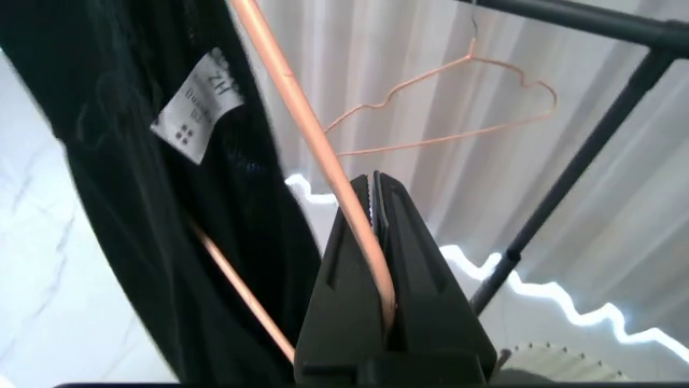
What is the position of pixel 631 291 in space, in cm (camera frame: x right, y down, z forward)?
(108.9, 37.0, 128.3)

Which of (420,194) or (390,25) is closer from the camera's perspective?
(390,25)

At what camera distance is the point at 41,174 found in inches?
62.20

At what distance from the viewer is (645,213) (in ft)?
3.492

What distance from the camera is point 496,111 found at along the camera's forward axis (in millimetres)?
1010

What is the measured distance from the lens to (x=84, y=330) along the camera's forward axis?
114.2 centimetres

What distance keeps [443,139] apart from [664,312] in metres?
1.063

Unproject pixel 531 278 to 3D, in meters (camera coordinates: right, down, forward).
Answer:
(0.788, 0.356, 1.431)

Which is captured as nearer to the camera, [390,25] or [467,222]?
[390,25]

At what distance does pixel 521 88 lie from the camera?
0.938 meters

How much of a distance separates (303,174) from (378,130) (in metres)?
0.498

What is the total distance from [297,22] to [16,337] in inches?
54.17

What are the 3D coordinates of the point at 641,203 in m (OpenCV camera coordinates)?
(0.916, 0.032, 1.046)

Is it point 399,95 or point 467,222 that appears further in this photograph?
point 467,222

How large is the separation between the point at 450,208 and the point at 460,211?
0.045 meters

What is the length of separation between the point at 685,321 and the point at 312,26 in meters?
1.682

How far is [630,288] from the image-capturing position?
127.5cm

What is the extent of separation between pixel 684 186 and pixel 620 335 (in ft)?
2.211

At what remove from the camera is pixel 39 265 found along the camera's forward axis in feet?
4.208

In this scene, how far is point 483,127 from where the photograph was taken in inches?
41.99

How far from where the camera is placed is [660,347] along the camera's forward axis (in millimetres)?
1289
